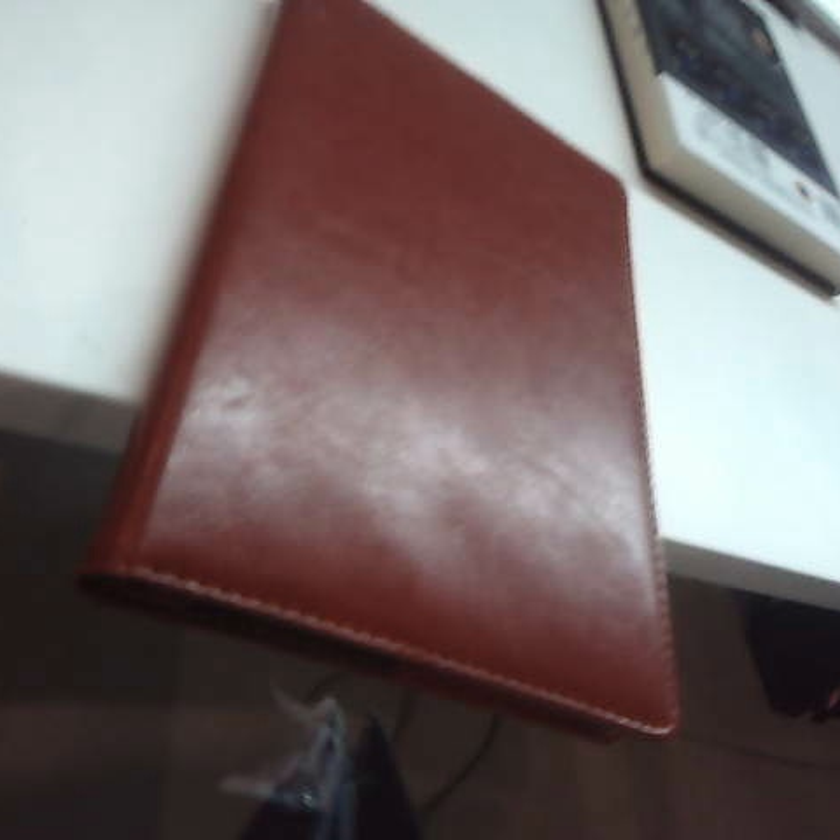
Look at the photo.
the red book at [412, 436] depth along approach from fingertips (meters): 0.100
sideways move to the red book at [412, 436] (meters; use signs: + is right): +0.005
